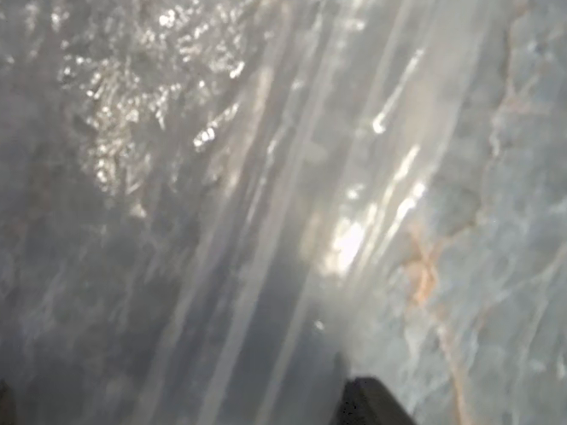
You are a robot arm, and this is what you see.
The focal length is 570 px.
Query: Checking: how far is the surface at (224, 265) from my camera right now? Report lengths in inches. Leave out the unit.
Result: 3.9
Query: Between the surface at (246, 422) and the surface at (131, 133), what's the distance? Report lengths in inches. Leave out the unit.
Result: 2.0
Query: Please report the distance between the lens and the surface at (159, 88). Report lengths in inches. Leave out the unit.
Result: 3.5
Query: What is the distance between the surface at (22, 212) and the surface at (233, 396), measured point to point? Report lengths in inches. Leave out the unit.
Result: 1.8
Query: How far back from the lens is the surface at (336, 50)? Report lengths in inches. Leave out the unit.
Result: 3.7
